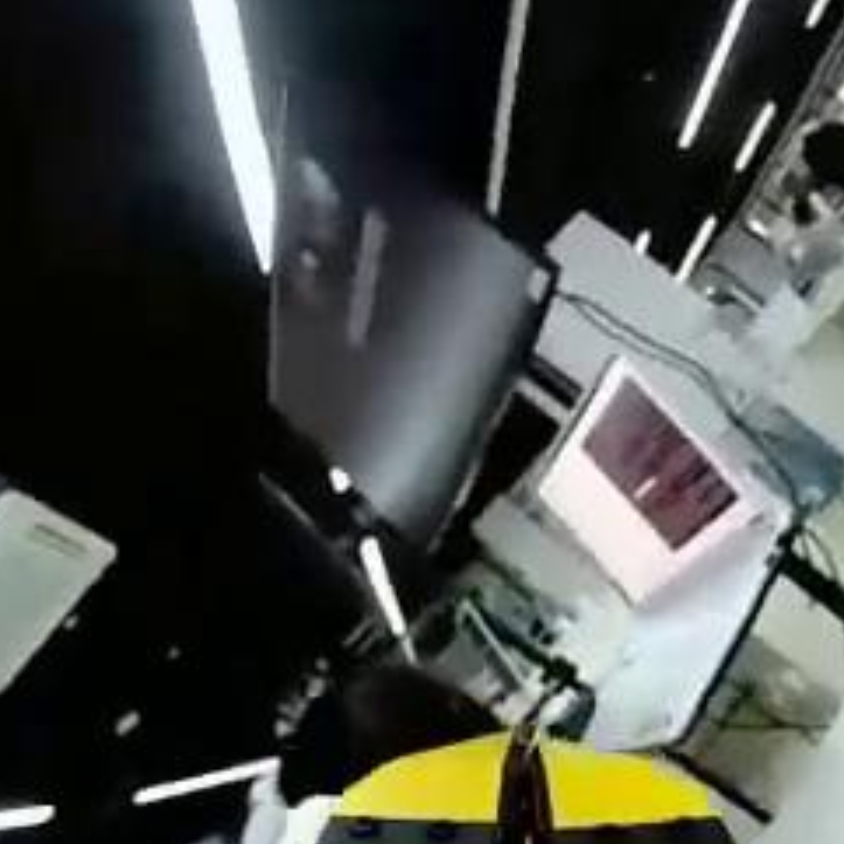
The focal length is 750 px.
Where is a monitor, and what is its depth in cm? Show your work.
Pixel: (635, 488)
Endpoints: (576, 425), (704, 554)
Span in pixels = sqrt((704 - 576)^2 + (554 - 425)^2) = 182 px
Physical span ≈ 21.1 cm
Distance = focal length * physical span / span in pixels = 750 * 21.1 / 182 = 87.0 cm
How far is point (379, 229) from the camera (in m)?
0.716
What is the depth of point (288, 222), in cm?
81.6
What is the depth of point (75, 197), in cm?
199.0
